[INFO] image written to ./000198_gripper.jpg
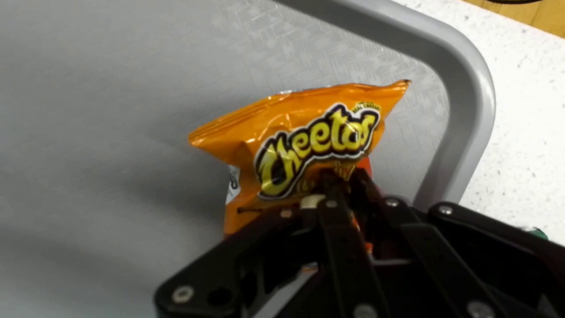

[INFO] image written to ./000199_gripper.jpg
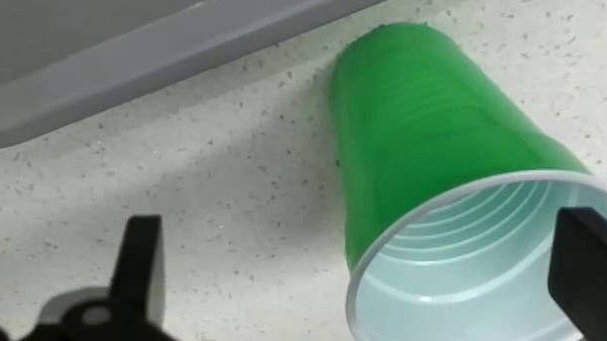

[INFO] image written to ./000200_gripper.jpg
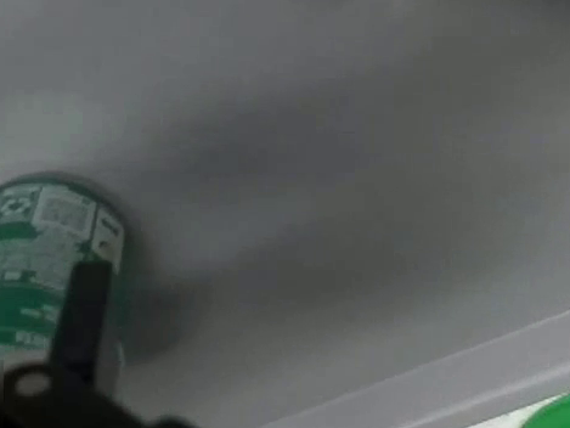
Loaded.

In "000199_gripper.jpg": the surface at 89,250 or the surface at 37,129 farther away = The surface at 89,250
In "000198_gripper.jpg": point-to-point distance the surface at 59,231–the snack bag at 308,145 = 18.4 cm
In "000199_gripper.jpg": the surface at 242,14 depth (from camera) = 27.4 cm
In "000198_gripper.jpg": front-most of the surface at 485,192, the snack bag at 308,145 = The snack bag at 308,145
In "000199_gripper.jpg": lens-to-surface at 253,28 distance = 27.3 cm
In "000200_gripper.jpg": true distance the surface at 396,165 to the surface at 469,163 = 2.3 cm
